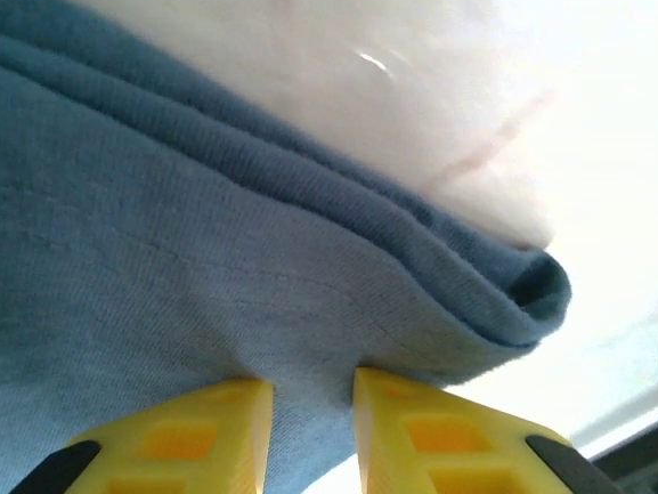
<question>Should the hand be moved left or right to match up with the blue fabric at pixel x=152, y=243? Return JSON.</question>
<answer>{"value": "left"}</answer>
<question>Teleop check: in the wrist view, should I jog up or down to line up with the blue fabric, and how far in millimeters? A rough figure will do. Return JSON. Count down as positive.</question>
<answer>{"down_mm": -44}</answer>
